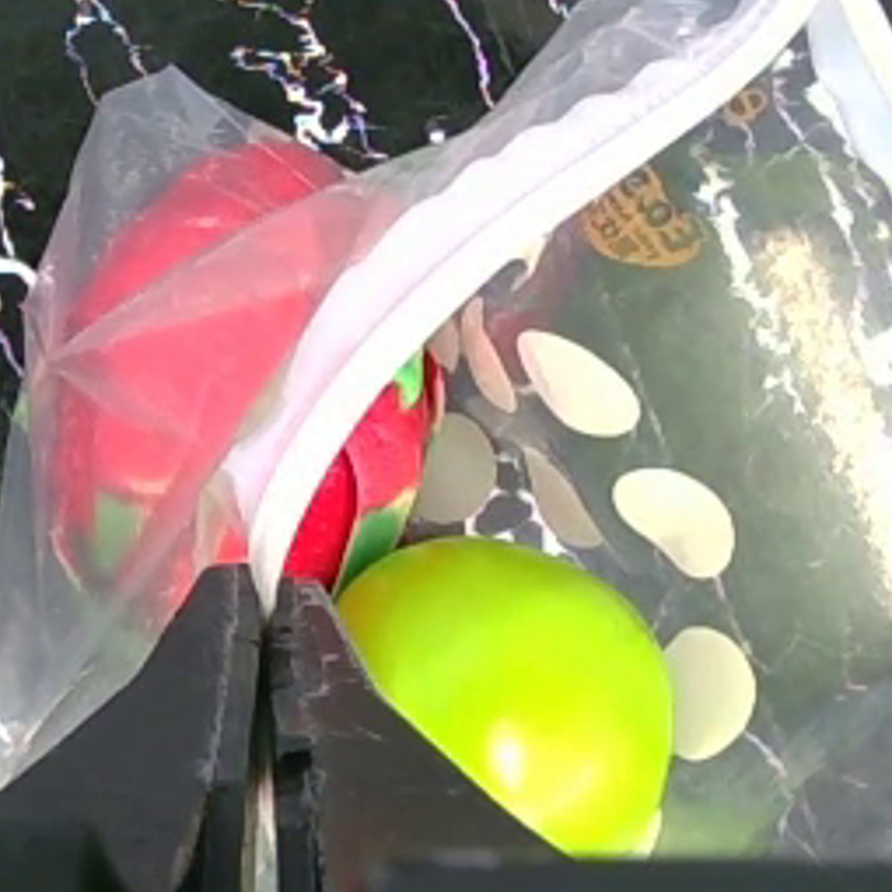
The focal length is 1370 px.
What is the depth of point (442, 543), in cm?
29.8
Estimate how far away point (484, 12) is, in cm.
39.5
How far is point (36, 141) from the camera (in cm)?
38.1
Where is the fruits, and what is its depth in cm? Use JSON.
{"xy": [529, 687], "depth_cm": 27.2}
